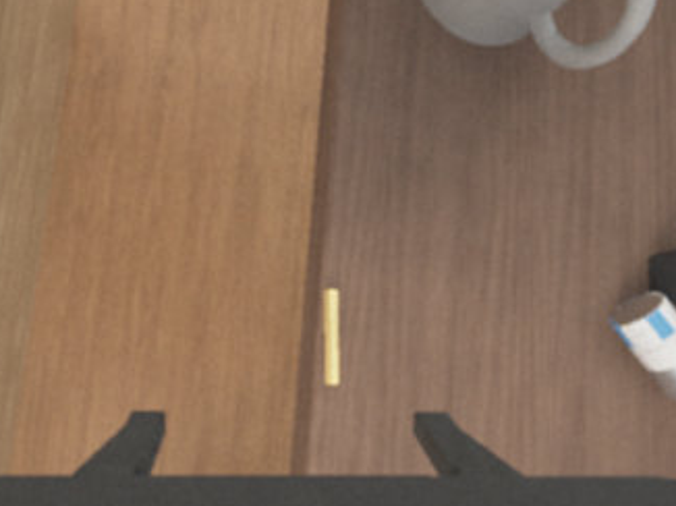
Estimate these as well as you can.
gap fingertips the battery at pixel (666, 347) (cm): 21.3
jaw tips to the driver bit at pixel (332, 336) forward along the gripper's pointing direction (cm): 8.8
fingertip-to-driver bit at pixel (332, 336) lateral offset (cm; positive means right): +2.4
